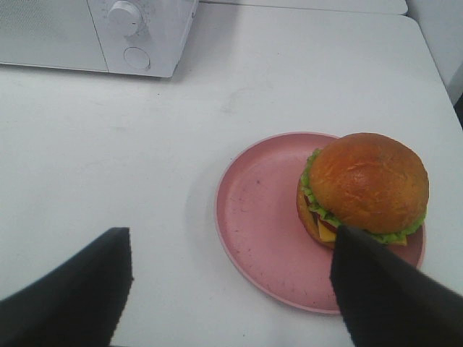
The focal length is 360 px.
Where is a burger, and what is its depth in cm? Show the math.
Position in the image: (365, 182)
Edges: (297, 191), (428, 187)
Size in pixels = √((428 - 297)² + (191 - 187)²) = 131 px
True size ≈ 11.5 cm
Distance = focal length · true size / size in pixels = 360 · 11.5 / 131 = 31.6 cm
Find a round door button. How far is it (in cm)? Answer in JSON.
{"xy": [126, 19], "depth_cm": 43.6}
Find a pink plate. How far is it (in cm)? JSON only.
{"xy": [268, 243], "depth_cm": 36.9}
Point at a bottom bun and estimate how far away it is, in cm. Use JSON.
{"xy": [306, 217], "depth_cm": 35.5}
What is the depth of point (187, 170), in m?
0.43
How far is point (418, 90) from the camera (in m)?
0.53
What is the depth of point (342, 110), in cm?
50.2
